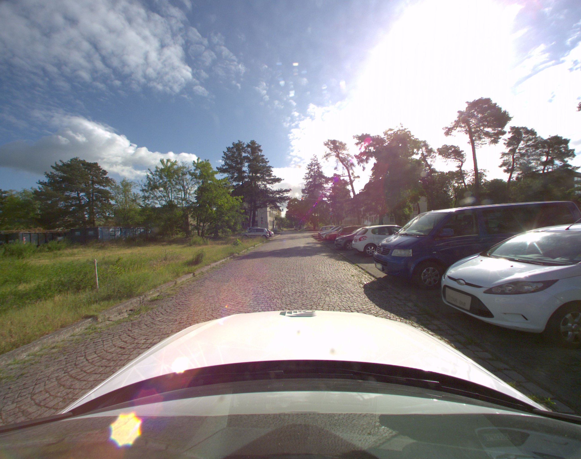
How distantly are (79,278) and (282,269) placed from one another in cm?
543

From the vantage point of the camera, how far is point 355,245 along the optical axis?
11.0m

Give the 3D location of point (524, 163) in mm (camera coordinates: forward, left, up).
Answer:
(49179, -52018, 14353)

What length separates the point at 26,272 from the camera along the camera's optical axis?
6482 mm

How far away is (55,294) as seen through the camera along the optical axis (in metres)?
4.68

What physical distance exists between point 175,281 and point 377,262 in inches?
235

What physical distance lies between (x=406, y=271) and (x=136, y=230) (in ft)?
94.6

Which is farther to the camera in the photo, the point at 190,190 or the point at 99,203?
the point at 99,203

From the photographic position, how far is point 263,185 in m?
50.8

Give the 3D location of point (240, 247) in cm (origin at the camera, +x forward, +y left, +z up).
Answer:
(1502, 371, -133)

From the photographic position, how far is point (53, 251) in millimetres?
14673

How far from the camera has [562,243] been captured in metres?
4.15

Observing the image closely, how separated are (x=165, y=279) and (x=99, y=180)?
6501 cm

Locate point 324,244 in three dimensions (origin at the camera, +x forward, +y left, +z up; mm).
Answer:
(18177, -2465, -1377)

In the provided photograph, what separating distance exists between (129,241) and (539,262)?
26666 millimetres

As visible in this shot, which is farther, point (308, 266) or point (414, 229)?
point (308, 266)

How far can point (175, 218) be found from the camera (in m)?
26.1

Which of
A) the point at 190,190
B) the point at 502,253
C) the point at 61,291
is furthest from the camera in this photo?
the point at 190,190

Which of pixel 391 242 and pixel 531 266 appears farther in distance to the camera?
pixel 391 242

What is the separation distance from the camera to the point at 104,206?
53334 millimetres

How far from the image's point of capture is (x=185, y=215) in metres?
25.5

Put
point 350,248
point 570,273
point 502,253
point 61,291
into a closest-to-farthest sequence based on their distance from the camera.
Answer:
point 570,273, point 502,253, point 61,291, point 350,248

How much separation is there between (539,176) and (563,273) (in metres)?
63.6
